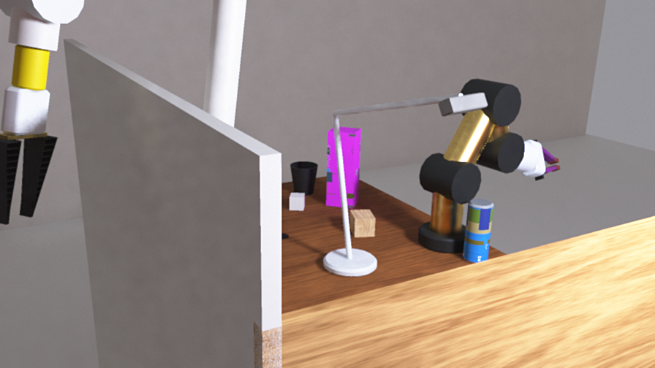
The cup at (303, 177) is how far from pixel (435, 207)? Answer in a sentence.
Measured in 3D, the distance from pixel (435, 207) to the cup at (303, 177) is 45 cm.

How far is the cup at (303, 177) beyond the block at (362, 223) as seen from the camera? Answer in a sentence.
The distance from the camera to the cup at (303, 177) minus the distance to the block at (362, 223) comes out to 26 cm.

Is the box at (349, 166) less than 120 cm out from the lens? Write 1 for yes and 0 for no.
0

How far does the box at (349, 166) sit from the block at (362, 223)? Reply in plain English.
Straight-line distance, the block at (362, 223) to the box at (349, 166): 21 cm.

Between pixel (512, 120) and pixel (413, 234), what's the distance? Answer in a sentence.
The direct distance between pixel (512, 120) and pixel (413, 234) works out to 35 cm.

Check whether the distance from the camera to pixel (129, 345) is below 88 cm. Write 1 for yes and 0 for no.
0

